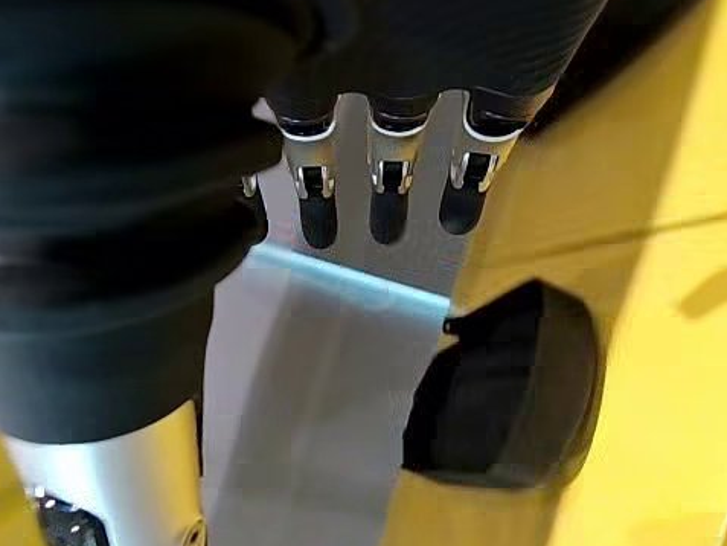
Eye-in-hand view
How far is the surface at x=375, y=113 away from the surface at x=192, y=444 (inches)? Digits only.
4

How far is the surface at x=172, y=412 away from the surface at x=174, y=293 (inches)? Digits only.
1

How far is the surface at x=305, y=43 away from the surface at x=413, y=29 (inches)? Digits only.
1

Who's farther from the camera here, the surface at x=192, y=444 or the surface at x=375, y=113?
surface at x=375, y=113

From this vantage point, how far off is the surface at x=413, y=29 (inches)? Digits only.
3

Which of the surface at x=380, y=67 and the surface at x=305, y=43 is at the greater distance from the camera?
surface at x=380, y=67

